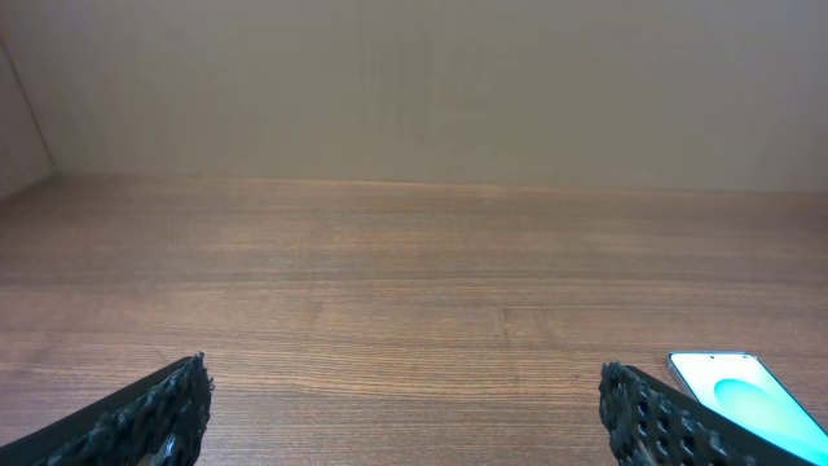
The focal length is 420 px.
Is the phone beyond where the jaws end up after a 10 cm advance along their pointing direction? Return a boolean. true
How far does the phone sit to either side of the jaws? right by 23.0 cm
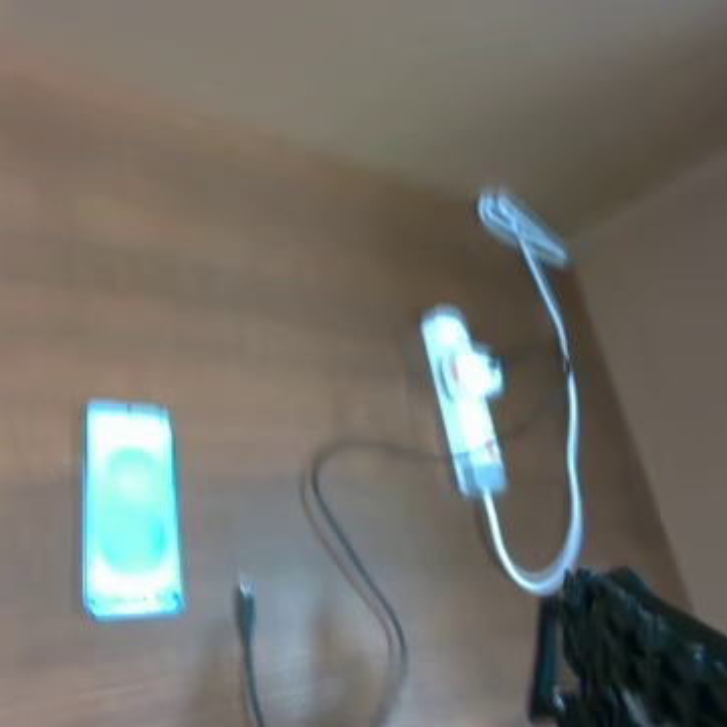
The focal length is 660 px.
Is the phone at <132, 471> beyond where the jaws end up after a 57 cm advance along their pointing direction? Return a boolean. false
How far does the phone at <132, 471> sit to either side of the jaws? left by 10.5 cm
